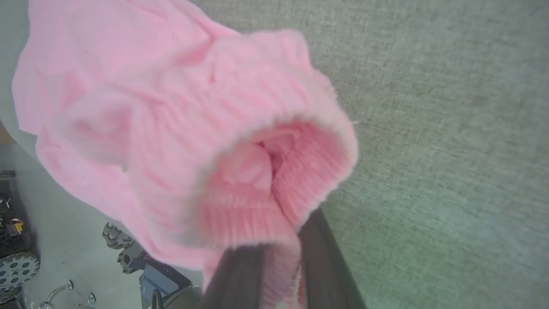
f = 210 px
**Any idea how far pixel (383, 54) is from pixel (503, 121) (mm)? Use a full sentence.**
distance from pixel (383, 54) to pixel (503, 121) is roughly 48 mm

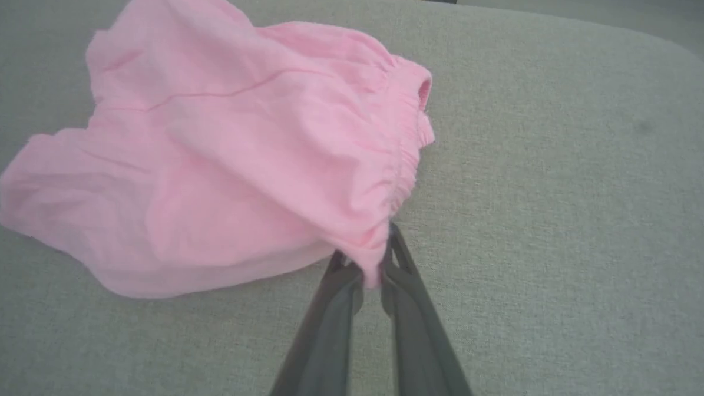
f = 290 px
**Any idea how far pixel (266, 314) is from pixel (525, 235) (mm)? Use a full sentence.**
distance from pixel (266, 314) to pixel (525, 235) is roughly 179 mm

